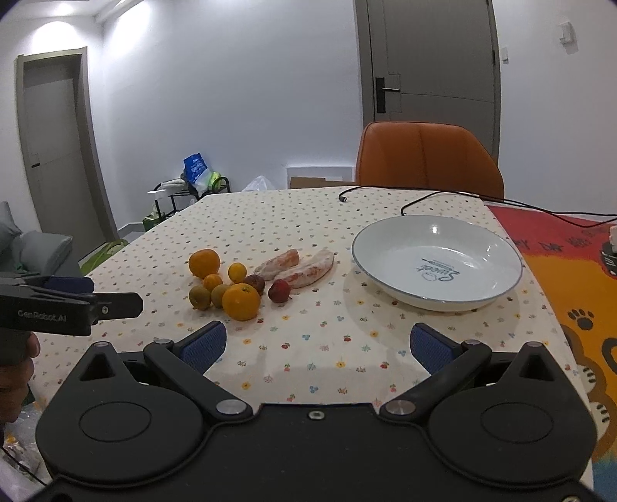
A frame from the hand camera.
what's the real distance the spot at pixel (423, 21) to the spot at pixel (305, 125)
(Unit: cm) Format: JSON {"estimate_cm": 107.7}
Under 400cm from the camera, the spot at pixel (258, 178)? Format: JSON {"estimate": true}
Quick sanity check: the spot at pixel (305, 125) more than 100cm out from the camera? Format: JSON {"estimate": true}
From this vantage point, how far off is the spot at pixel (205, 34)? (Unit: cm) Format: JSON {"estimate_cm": 152.7}
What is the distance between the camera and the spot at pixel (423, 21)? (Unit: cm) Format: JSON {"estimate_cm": 123.9}
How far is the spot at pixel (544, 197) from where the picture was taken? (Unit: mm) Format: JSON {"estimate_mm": 1001}
